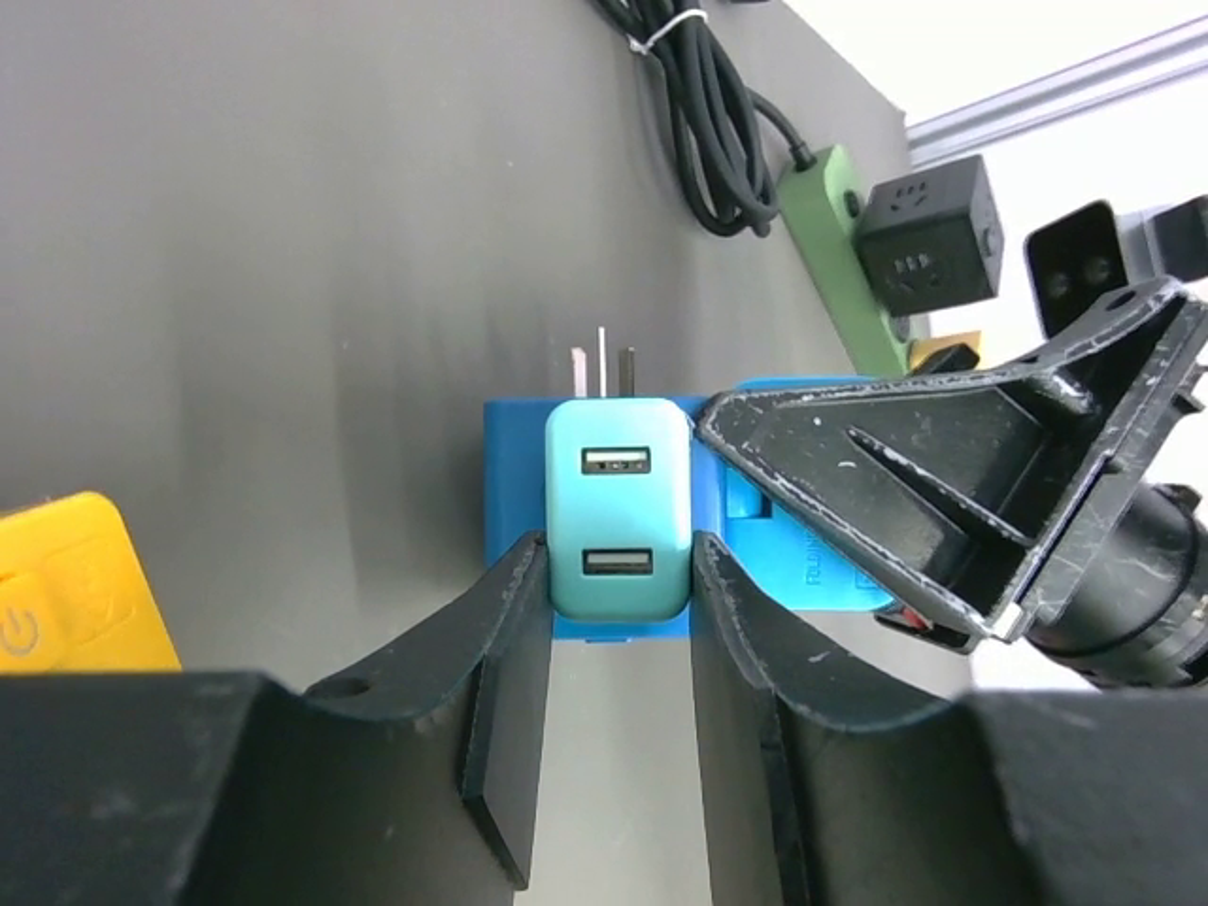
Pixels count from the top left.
In standard image pixel coordinates, would the check x(the green power strip) < x(the teal USB charger) pass? -> no
Which way should a virtual pan shift the view, right or left, so that the green power strip drifts toward the centre? -> right
